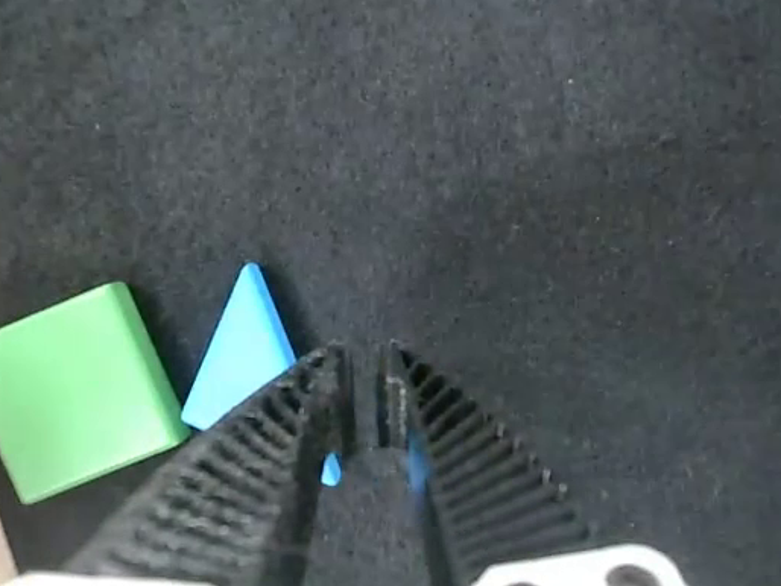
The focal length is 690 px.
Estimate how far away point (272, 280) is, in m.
0.147
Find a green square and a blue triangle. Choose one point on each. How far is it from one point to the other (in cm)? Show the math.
Green square: at (69, 383), depth ≈ 14.2 cm
Blue triangle: at (251, 351), depth ≈ 14.0 cm
Difference in the image plane ≈ 3.8 cm
Depth difference = 14.2 - 14.0 = 0.2 cm
Straight-line distance = √(difference in the image plane² + depth difference²) = √(3.8² + 0.2²) = 3.8 cm
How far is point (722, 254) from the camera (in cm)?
14.1
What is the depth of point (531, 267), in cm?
14.3
